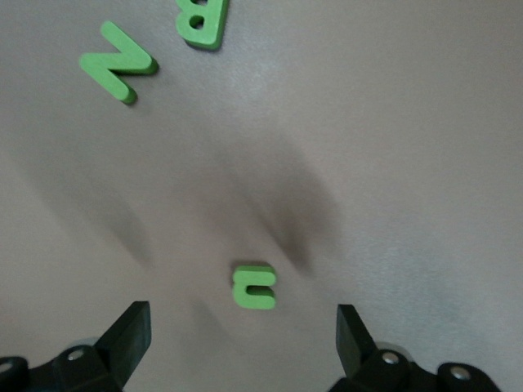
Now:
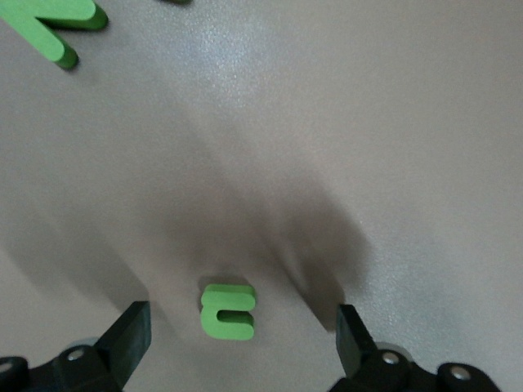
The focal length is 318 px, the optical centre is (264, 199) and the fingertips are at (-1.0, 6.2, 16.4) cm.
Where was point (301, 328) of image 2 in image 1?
[314, 301]
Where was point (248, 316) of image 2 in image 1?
[270, 290]
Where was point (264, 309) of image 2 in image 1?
[282, 285]
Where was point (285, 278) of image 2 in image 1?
[298, 260]
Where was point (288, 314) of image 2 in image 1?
[303, 289]
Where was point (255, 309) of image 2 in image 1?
[275, 285]
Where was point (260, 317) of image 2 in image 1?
[279, 291]
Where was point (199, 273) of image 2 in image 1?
[230, 257]
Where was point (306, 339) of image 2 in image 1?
[318, 310]
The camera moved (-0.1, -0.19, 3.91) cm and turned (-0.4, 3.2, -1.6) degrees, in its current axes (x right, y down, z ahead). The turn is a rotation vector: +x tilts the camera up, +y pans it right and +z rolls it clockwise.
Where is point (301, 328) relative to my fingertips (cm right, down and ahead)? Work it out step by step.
In image 1: (314, 301)
Lens distortion: small
Corrected for the turn = (314, 301) rotated by (0.4, -3.2, 1.6) degrees = (293, 299)
Parallax in y = 299 - 328 = -29 px
Pixels from centre = 299 - 199 = 100 px
Depth = (focal length × move down - pixels from centre × move ahead) / parallax = (318 × (-0.19) - 100 × 3.91) / (-29) = (-60.42 - 391) / (-29) = -451.42 / (-29) = 15.6 cm
Right of the camera = (x - centre x) × depth / focal length = (301 - 264) × 15.6 / 318 = 1.8 cm
Down from the camera = (y - centre y) × depth / focal length = (328 - 199) × 15.6 / 318 = 6.3 cm
Offset = (right, down, depth) - fingertips = (1.8, 6.3, 15.6) - (-1.0, 6.2, 16.4) = (2.8, 0.1, -0.8) cm
If I closed now, would that point be between the fingertips? maybe
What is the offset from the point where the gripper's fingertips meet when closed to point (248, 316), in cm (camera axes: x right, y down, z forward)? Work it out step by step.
In image 1: (270, 290)
Lens distortion: small
Corrected for the turn = (270, 290) rotated by (0.4, -3.2, 1.6) degrees = (250, 288)
Parallax in y = 288 - 316 = -28 px
Pixels from centre = 288 - 199 = 89 px
Depth = (focal length × move down - pixels from centre × move ahead) / parallax = (318 × (-0.19) - 89 × 3.91) / (-28) = (-60.42 - 347.99) / (-28) = -408.41 / (-28) = 14.6 cm
Right of the camera = (x - centre x) × depth / focal length = (248 - 264) × 14.6 / 318 = -0.7 cm
Down from the camera = (y - centre y) × depth / focal length = (316 - 199) × 14.6 / 318 = 5.4 cm
Offset = (right, down, depth) - fingertips = (-0.7, 5.4, 14.6) - (-1.0, 6.2, 16.4) = (0.3, -0.8, -1.8) cm
If I closed now, would that point be between the fingertips? yes
